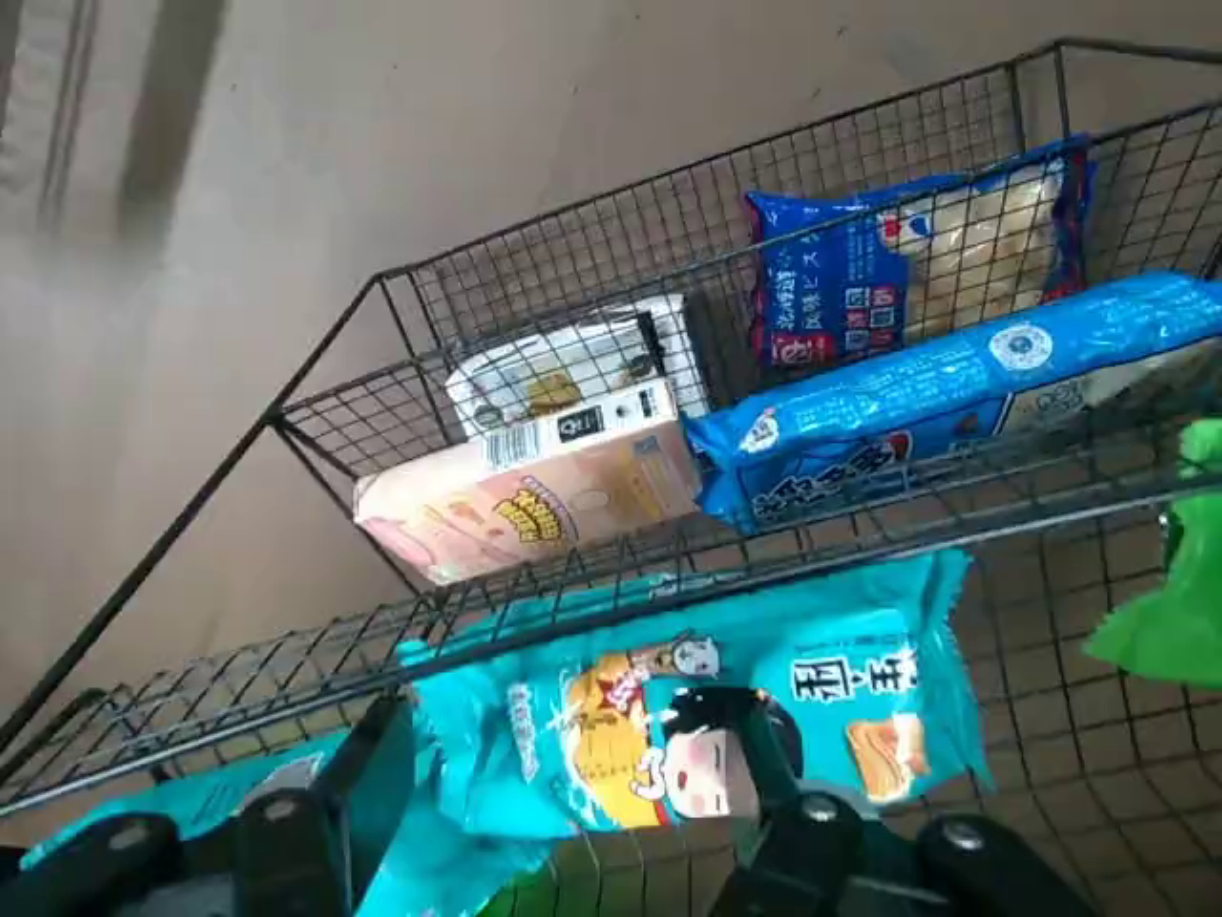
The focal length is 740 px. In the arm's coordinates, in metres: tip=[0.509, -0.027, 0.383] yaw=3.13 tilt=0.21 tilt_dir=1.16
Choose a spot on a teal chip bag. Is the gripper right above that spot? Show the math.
Teal chip bag: pixel (669, 738)
Going straight down, the gripper lands at: (573, 720)
Gap right in the image ≈ 0.020 m
Gap up in the image ≈ -0.002 m
Image right, in the arm's axes = (cos(yaw), sin(yaw)) = (cos(3.13), sin(3.13)) = (-1.000, 0.012)
Image up, in the arm's axes = (-sin(yaw), cos(yaw)) = (-0.012, -1.000)
Move = gap right × image right + gap up × image up = 0.020 × (-1.000, 0.012) + (-0.002) × (-0.012, -1.000) = (-0.020, 0.002) m
Goal = tip + move = (0.509, -0.027) + (-0.020, 0.002) = (0.489, -0.025) m
Length of the move = √((-0.020)² + 0.002²) = 0.02010 m
Lined up (within 0.02 m)? 0.02010 ≥ 0.02, so no
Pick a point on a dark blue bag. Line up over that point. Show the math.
Dark blue bag: pixel (841, 279)
Going straight down, the gripper lands at: (573, 720)
Gap right in the image ≈ 0.113 m
Gap up in the image ≈ 0.069 m
Image right, in the arm's axes = (cos(yaw), sin(yaw)) = (cos(3.13), sin(3.13)) = (-1.000, 0.012)
Image up, in the arm's axes = (-sin(yaw), cos(yaw)) = (-0.012, -1.000)
Move = gap right × image right + gap up × image up = 0.113 × (-1.000, 0.012) + 0.069 × (-0.012, -1.000) = (-0.114, -0.068) m
Goal = tip + move = (0.509, -0.027) + (-0.114, -0.068) = (0.395, -0.095) m
Length of the move = √((-0.114)² + (-0.068)²) = 0.133 m
Lined up before moving (within 0.02 m)? 0.133 ≥ 0.02, so no
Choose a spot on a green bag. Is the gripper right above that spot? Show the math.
Green bag: pixel (1175, 614)
Going straight down, the gripper lands at: (573, 720)
Gap right in the image ≈ 0.117 m
Gap up in the image ≈ 0.028 m
Image right, in the arm's axes = (cos(yaw), sin(yaw)) = (cos(3.13), sin(3.13)) = (-1.000, 0.012)
Image up, in the arm's axes = (-sin(yaw), cos(yaw)) = (-0.012, -1.000)
Move = gap right × image right + gap up × image up = 0.117 × (-1.000, 0.012) + 0.028 × (-0.012, -1.000) = (-0.117, -0.027) m
Goal = tip + move = (0.509, -0.027) + (-0.117, -0.027) = (0.392, -0.054) m
Length of the move = √((-0.117)² + (-0.027)²) = 0.120 m
Lined up (within 0.02 m)? 0.120 ≥ 0.02, so no
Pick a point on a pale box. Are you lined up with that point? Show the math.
Pale box: pixel (537, 488)
Going straight down, the gripper lands at: (573, 720)
Gap right in the image ≈ -0.041 m
Gap up in the image ≈ -0.013 m (measured parallel to the ground, though from here the point appears above the landing spot)
Image right, in the arm's axes = (cos(yaw), sin(yaw)) = (cos(3.13), sin(3.13)) = (-1.000, 0.012)
Image up, in the arm's axes = (-sin(yaw), cos(yaw)) = (-0.012, -1.000)
Move = gap right × image right + gap up × image up = -0.041 × (-1.000, 0.012) + (-0.013) × (-0.012, -1.000) = (0.041, 0.013) m
Goal = tip + move = (0.509, -0.027) + (0.041, 0.013) = (0.550, -0.014) m
Length of the move = √(0.041² + 0.013²) = 0.043 m
Lined up (within 0.02 m)? 0.043 ≥ 0.02, so no
